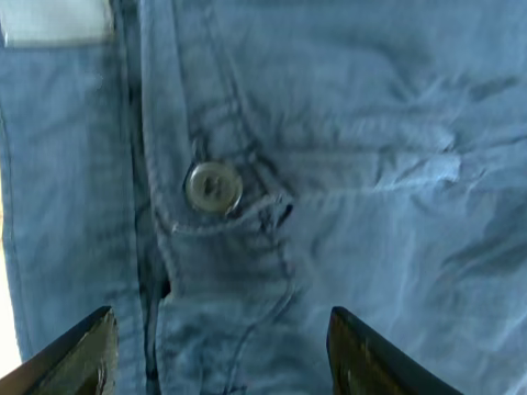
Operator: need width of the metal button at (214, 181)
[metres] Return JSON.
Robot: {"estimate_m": 0.021}
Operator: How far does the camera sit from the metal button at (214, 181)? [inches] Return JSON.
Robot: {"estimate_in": 5.0}
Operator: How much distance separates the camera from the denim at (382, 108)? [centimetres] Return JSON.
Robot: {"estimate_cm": 15.1}
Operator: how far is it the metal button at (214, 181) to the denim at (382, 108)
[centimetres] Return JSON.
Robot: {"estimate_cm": 8.1}
